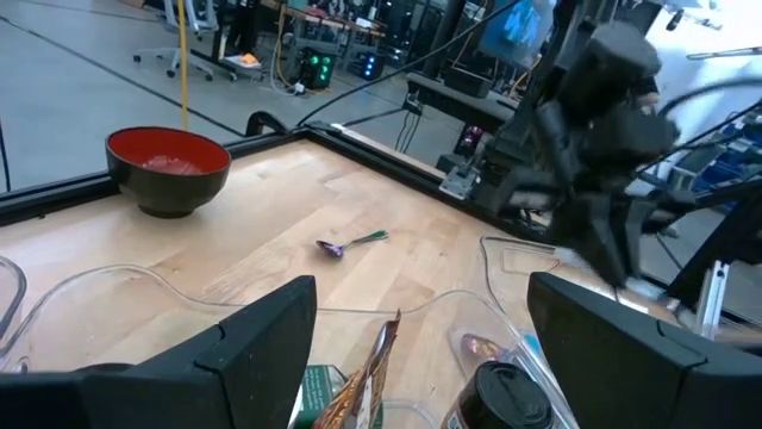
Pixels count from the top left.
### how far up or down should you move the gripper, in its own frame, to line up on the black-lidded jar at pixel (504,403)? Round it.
Down: 10 cm

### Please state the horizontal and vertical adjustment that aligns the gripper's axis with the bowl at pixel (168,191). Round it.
Left: 21 cm; down: 4 cm

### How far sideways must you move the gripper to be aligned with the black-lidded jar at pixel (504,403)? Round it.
Right: 5 cm

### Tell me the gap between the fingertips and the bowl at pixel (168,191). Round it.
Around 33 cm

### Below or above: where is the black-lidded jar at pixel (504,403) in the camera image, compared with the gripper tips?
Below

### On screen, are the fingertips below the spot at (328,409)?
No

